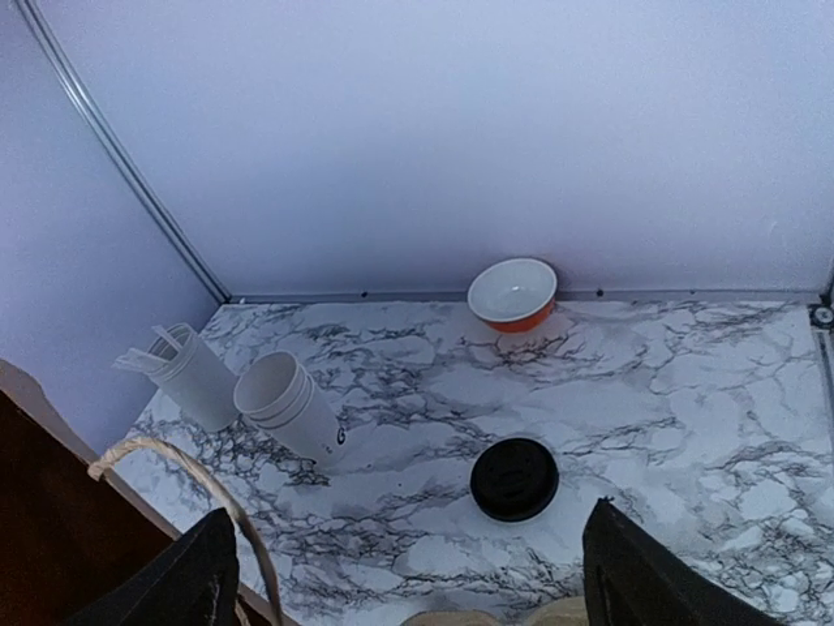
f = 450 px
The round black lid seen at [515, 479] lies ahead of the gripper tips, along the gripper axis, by 23.5 cm.
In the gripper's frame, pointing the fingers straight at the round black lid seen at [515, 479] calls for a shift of 10.7 cm right and 24.2 cm down.
